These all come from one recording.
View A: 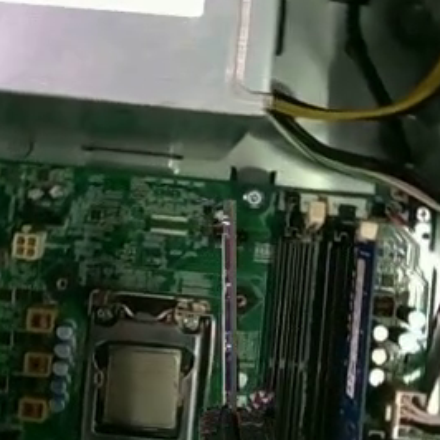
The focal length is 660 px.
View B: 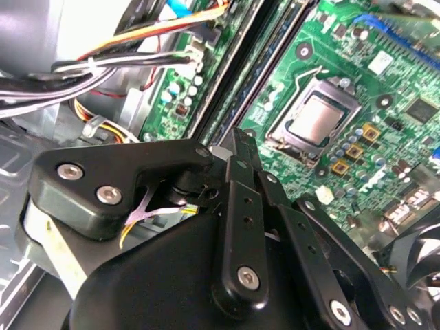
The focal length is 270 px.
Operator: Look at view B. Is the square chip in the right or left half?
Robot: right
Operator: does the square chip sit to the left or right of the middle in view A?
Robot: left
